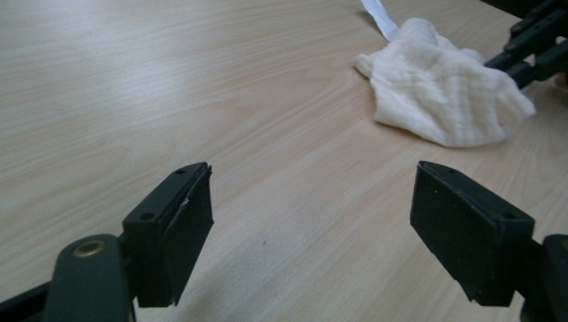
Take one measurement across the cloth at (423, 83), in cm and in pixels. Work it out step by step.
True size ≈ 12.9 cm
Endpoints: (373, 52), (506, 137)
Size in pixels = √((506 - 373)² + (137 - 52)²) = 158 px
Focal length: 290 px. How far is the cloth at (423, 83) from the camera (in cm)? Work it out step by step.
Distance = focal length × true size / size in pixels = 290 × 12.9 / 158 = 23.7 cm
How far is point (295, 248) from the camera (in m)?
0.147
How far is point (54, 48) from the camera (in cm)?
21.0
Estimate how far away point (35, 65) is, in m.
0.196
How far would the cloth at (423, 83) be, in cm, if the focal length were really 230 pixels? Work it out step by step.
Distance = focal length × true size / size in pixels = 230 × 12.9 / 158 = 18.8 cm
